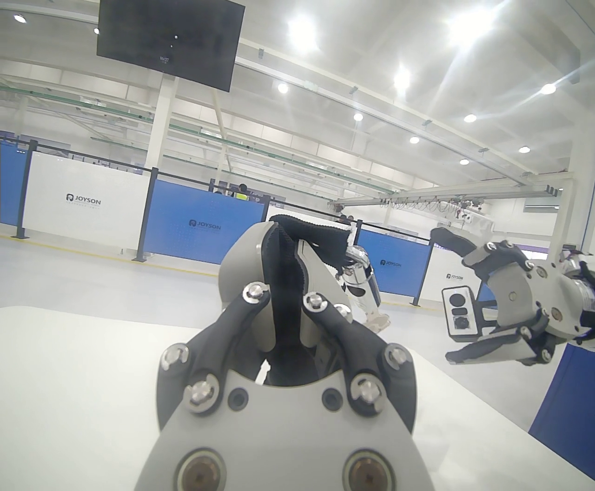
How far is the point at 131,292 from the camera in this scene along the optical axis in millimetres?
1956

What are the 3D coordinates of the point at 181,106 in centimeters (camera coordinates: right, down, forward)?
(-220.0, -286.0, 442.0)

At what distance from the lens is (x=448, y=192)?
520.4 centimetres

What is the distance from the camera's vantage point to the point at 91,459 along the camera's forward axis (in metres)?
0.202

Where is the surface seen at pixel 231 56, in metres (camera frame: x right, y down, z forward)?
(-0.690, -2.290, 2.572)

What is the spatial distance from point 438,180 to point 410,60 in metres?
3.175

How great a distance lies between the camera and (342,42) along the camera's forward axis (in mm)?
3276

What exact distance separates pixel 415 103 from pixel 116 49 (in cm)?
461.1

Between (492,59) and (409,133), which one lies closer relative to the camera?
(492,59)

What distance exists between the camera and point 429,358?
6.506ft

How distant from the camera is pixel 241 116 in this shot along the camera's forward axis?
15.639 feet

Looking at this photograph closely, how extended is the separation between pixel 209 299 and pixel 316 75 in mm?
3877

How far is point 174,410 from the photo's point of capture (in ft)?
0.198

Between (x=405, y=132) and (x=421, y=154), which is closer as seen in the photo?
(x=405, y=132)

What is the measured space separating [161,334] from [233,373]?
0.474 metres

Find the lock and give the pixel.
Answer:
(360, 281)

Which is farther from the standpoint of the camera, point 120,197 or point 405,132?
point 405,132

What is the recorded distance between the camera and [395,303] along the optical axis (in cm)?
347.2
